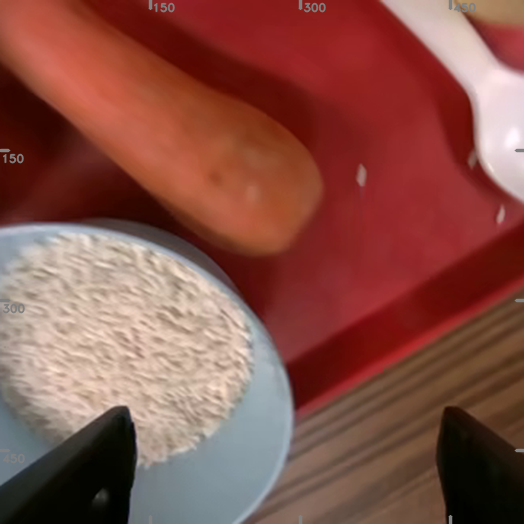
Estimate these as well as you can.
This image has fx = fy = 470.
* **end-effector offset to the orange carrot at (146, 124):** Left 36 mm; up 51 mm; forward 54 mm
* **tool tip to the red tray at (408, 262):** 98 mm
